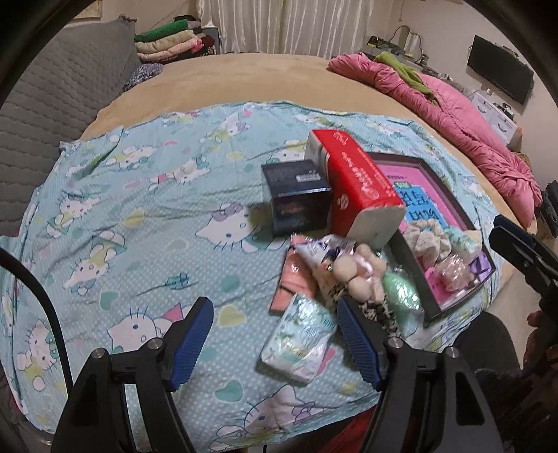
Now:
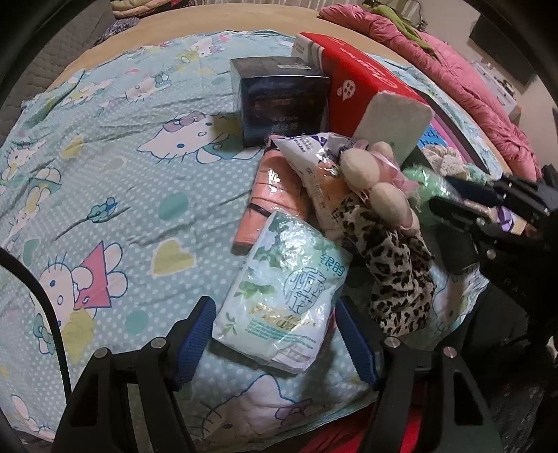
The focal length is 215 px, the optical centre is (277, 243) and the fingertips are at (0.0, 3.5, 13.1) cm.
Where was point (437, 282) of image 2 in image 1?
[406, 330]
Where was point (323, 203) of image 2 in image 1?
[323, 286]
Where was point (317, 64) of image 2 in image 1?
[325, 171]
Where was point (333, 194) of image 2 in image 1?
[329, 281]
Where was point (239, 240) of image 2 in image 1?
[273, 307]
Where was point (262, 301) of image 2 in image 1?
[289, 342]
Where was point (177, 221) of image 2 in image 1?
[234, 293]
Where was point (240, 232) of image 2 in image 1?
[274, 302]
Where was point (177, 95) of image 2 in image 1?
[217, 183]
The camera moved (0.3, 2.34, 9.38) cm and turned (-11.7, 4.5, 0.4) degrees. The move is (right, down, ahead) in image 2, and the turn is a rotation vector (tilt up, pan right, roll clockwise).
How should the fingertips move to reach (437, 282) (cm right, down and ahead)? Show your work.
In image 1: (406, 330)
Lens distortion: too large to triangulate
Depth ≈ 14.6 cm
Right of the camera ≈ 14.0 cm
Down from the camera ≈ 3.4 cm
Offset = (right, down, depth) - fingertips = (14.0, 3.4, 14.6) - (0.0, 3.5, 13.1) = (14.0, -0.1, 1.5) cm
Between the fingers? no
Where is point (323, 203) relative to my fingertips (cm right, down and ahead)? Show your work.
In image 1: (323, 286)
Lens distortion: too large to triangulate
Depth ≈ 12.6 cm
Right of the camera = (x - centre x) * depth / focal length = (323 - 277) * 12.6 / 215 = 2.7 cm
Down from the camera = (y - centre y) * depth / focal length = (203 - 243) * 12.6 / 215 = -2.3 cm
Offset = (right, down, depth) - fingertips = (2.7, -2.3, 12.6) - (0.0, 3.5, 13.1) = (2.7, -5.8, -0.5) cm
Between the fingers? no
